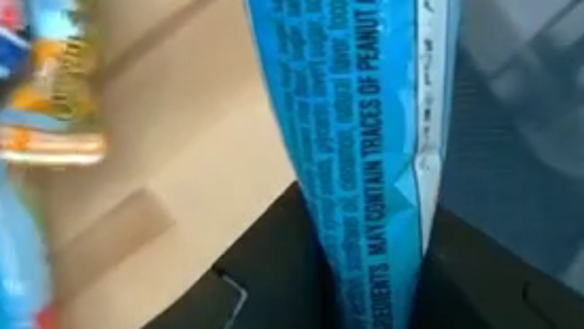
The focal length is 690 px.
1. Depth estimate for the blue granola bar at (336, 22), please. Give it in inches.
2.7 inches
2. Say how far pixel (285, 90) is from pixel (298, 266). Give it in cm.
1.9 centimetres
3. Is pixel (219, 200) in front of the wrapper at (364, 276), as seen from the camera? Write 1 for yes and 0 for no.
0
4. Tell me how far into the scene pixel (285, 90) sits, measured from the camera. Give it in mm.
75 millimetres
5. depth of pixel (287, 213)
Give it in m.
0.092 metres
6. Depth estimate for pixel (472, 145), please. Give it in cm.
31.4 centimetres
